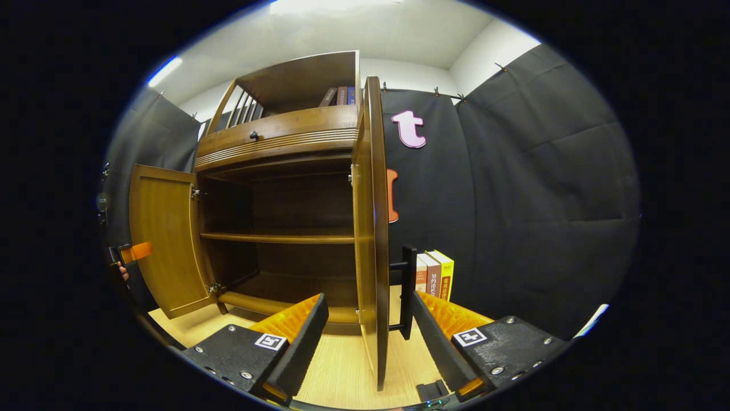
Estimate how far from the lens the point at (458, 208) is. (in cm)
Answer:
94.8cm
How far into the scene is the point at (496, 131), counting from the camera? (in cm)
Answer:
74.0cm
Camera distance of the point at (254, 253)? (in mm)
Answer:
812mm
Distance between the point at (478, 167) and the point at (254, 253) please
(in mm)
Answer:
1378mm
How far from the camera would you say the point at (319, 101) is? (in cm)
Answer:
79.9cm
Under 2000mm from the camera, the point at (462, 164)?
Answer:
yes
